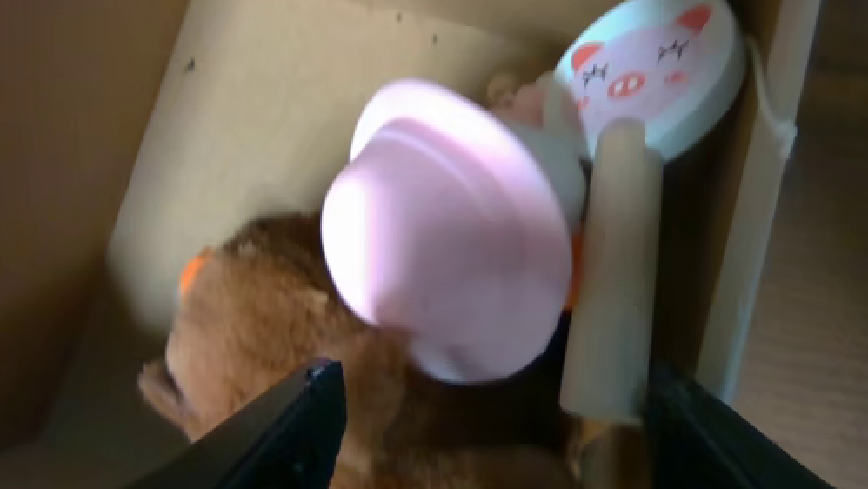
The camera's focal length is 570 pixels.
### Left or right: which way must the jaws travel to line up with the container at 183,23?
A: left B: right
A

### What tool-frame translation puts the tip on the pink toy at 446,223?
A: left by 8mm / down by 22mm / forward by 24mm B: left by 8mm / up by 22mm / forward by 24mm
B

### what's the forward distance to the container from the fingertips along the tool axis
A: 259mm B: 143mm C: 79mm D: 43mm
B

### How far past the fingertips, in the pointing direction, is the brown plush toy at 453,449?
11mm

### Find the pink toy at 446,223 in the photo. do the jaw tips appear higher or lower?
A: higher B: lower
B

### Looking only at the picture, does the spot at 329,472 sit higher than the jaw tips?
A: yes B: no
B

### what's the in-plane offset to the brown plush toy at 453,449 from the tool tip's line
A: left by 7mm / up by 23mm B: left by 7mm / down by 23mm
B

